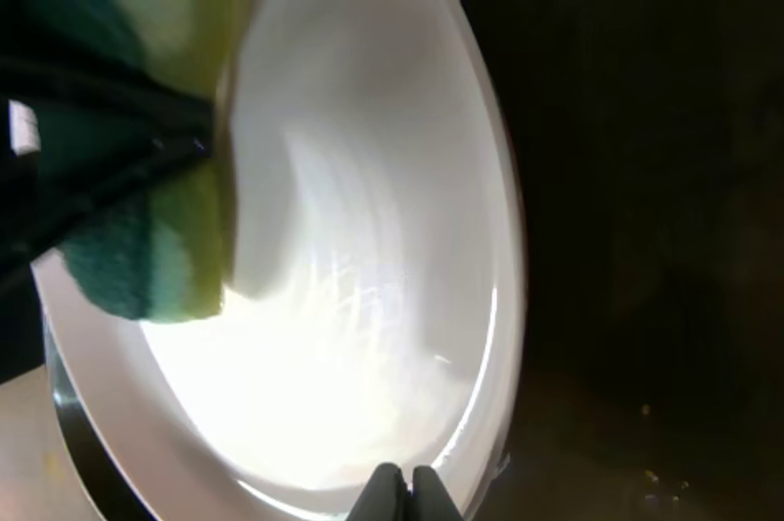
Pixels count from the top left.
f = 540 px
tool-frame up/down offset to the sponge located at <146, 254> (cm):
up by 2.5
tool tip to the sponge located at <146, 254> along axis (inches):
2.1
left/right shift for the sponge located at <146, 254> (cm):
left by 6.5
